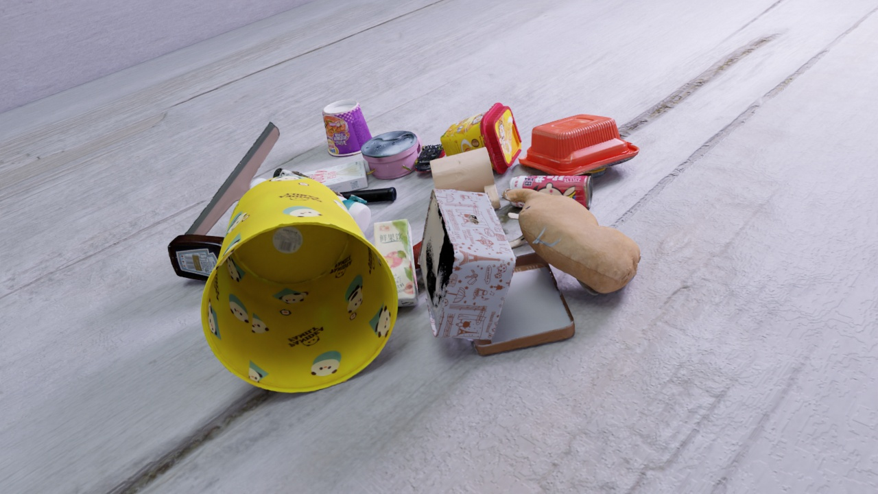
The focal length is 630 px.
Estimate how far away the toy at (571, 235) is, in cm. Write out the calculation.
Edge pixels: (504, 192), (631, 280)
Physical size parallel to the image plane ≈ 21.3 cm
Size in the image = √((631 - 504)² + (280 - 192)²) = 155 px
Distance from the camera = focal length × physical size / size in the image = 630 × 21.3 / 155 = 86.6 cm
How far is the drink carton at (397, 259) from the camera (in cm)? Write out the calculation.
Edge pixels: (389, 220), (402, 306)
Physical size parallel to the image plane ≈ 12.5 cm
Size in the image = √((402 - 389)² + (306 - 220)²) = 87 px
Distance from the camera = focal length × physical size / size in the image = 630 × 12.5 / 87 = 90.5 cm
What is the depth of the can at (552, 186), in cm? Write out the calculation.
Edge pixels: (510, 179), (592, 200)
Physical size parallel to the image plane ≈ 14.0 cm
Size in the image = √((592 - 510)² + (200 - 179)²) = 85 px
Distance from the camera = focal length × physical size / size in the image = 630 × 14.0 / 85 = 103.8 cm
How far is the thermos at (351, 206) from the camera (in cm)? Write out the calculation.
Edge pixels: (255, 178), (370, 223)
Physical size parallel to the image plane ≈ 21.6 cm
Size in the image = √((370 - 255)² + (223 - 178)²) = 123 px
Distance from the camera = focal length × physical size / size in the image = 630 × 21.6 / 123 = 110.6 cm
